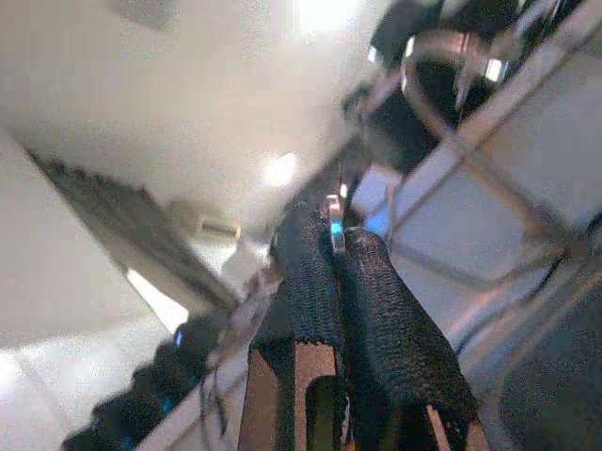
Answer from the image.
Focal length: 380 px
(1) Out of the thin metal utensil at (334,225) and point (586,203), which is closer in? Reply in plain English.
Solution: That's the thin metal utensil at (334,225).
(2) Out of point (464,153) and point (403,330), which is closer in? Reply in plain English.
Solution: That's point (403,330).
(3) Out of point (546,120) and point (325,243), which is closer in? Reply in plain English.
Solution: That's point (325,243).
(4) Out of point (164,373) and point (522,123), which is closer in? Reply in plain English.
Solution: That's point (522,123).
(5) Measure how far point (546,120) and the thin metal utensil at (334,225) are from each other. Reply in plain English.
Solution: roughly 23.3 in
